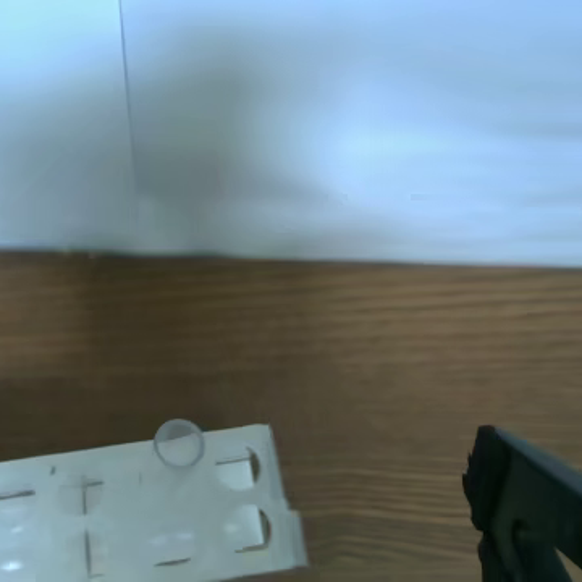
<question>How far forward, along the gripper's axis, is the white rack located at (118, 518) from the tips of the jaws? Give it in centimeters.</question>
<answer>5.8 centimeters</answer>
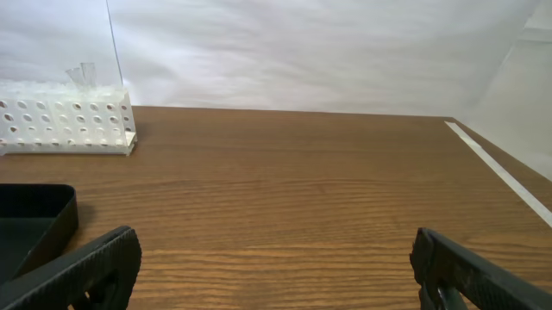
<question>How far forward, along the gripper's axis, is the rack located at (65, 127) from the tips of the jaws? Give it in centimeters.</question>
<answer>30.0 centimeters</answer>
